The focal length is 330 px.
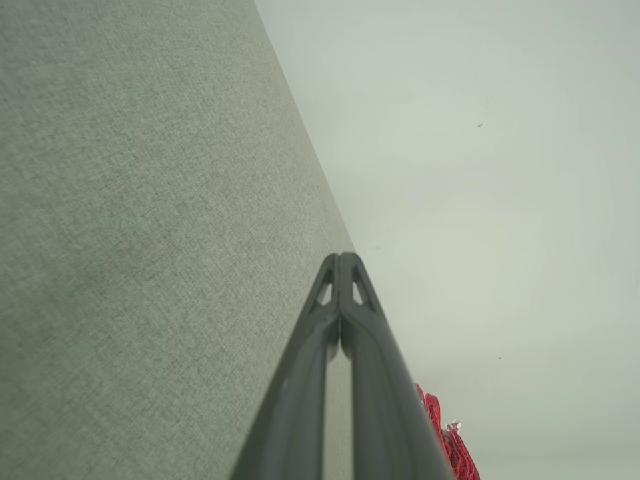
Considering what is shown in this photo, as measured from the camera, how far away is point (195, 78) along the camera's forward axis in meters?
0.254

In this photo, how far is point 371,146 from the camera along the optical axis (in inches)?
23.51

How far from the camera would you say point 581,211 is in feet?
1.923

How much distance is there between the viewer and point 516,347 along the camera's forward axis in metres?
0.748

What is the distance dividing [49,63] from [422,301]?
0.720 metres

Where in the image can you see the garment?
(451,444)

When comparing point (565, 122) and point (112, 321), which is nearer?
point (112, 321)

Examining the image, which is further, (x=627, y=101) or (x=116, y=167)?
(x=627, y=101)

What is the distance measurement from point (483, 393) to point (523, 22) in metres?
0.846

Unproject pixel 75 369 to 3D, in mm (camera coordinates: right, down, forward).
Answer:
(-99, 52, 128)

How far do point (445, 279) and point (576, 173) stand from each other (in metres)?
0.317

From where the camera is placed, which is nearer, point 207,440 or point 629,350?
point 207,440

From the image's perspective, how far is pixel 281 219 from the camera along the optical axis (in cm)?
32.1

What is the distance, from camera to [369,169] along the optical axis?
615mm

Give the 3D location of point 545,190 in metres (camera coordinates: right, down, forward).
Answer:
(0.426, -0.095, 0.583)

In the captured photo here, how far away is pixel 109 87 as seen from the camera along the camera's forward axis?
179mm

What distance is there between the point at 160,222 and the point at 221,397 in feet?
0.358

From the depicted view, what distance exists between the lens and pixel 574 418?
817mm
